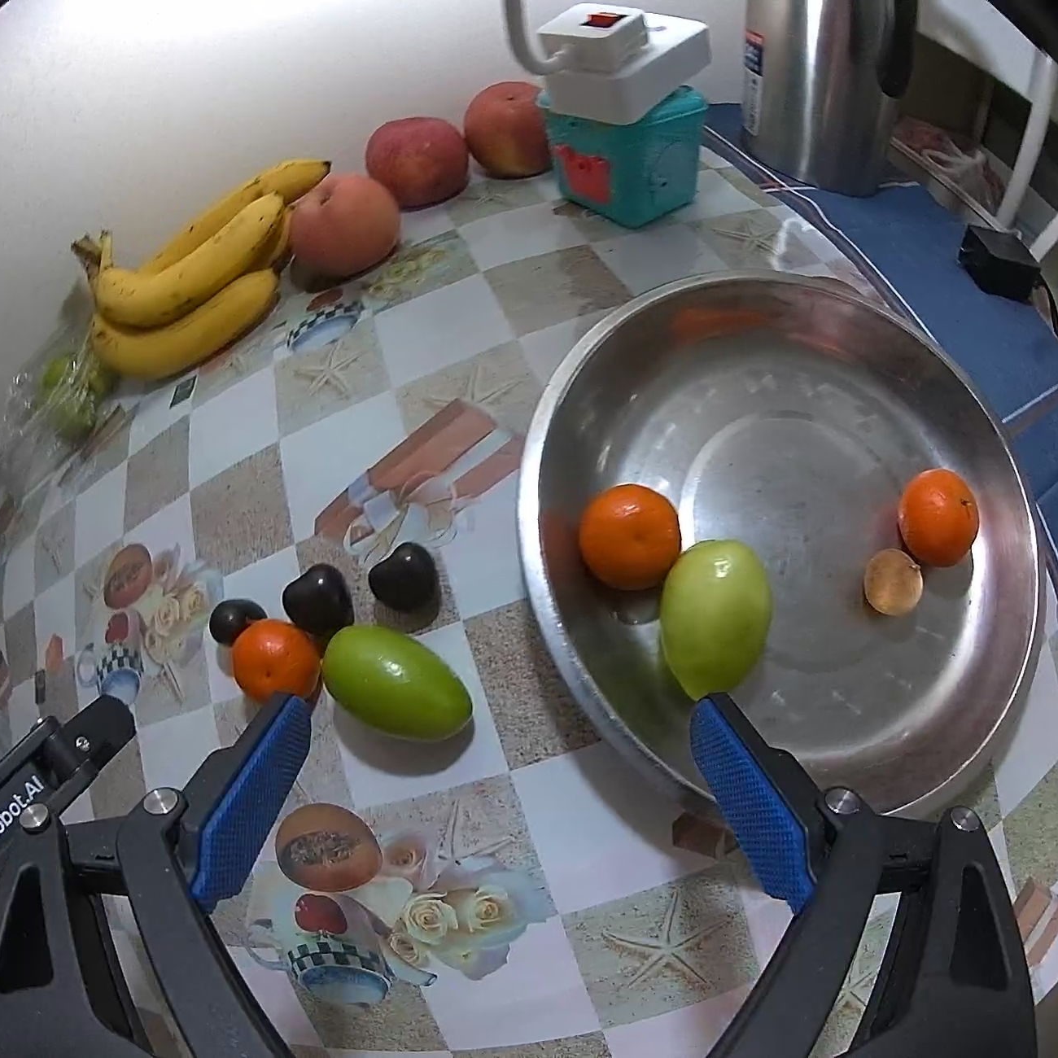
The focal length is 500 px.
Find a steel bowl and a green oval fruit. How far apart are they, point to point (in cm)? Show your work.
Steel bowl: at (772, 402), depth ≈ 19.0 cm
Green oval fruit: at (378, 674), depth ≈ 15.8 cm
Difference in the image plane ≈ 19.5 cm
Depth difference = 19.0 - 15.8 = 3.2 cm
Distance = sqrt(difference in the image plane^2 + depth difference^2) = sqrt(19.5^2 + 3.2^2) = 19.8 cm
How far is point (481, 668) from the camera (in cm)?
18.4
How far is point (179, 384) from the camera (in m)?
0.28
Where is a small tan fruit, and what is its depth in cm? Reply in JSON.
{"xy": [894, 582], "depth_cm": 13.8}
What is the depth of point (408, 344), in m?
0.24
